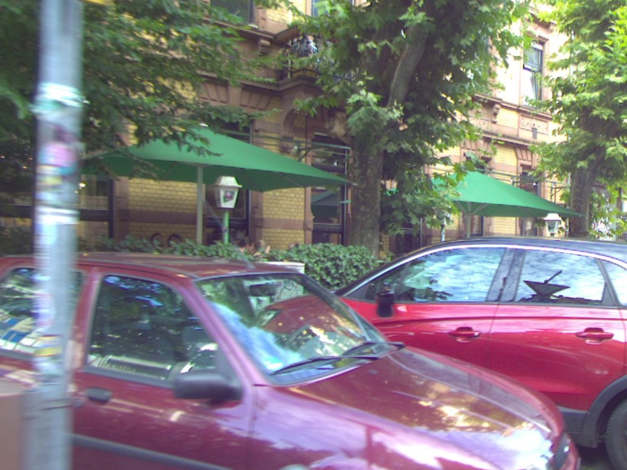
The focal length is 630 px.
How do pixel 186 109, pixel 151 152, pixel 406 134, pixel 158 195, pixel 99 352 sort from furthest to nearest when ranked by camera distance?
pixel 158 195 → pixel 406 134 → pixel 151 152 → pixel 186 109 → pixel 99 352

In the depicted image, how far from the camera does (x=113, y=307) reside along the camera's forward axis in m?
3.41

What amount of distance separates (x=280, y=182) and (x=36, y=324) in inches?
320

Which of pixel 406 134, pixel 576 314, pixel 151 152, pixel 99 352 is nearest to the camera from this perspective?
pixel 99 352

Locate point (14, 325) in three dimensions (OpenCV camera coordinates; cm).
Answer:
(-163, 49, 372)

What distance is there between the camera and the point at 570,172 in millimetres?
15595

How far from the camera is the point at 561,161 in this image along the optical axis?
13980 mm

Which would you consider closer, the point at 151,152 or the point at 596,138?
the point at 151,152

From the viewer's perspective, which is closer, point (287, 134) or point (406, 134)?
point (406, 134)

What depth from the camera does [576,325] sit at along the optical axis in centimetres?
401

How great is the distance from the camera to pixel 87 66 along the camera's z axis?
1.50 m

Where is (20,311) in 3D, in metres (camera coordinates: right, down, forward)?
(-1.69, 0.44, 3.95)

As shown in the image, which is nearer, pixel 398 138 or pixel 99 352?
pixel 99 352

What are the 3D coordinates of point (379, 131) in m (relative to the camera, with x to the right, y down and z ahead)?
(1.08, -1.57, 10.11)

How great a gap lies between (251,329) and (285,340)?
1.01 feet

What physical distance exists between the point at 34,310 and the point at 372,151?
271 inches

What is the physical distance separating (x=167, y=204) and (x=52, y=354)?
8809mm

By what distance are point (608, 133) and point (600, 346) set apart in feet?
33.2

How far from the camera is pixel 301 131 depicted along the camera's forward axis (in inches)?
527

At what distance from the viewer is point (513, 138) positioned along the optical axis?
56.1 ft

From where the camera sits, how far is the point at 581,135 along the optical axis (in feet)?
46.2

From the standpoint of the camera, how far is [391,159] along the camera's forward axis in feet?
35.2

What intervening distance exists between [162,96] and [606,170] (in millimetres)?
11345
